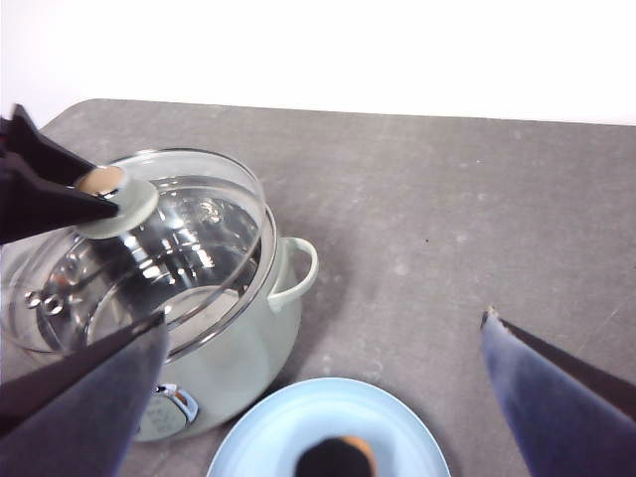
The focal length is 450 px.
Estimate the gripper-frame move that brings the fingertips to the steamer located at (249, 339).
62mm left, 139mm down, 198mm forward
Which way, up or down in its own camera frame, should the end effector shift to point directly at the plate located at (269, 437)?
Down
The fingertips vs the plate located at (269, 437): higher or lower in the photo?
Higher
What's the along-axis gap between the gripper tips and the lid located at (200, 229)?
~347mm
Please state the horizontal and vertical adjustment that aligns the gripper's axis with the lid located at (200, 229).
137mm left, 97mm down
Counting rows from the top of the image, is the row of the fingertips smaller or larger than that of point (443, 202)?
Larger
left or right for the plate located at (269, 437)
Left
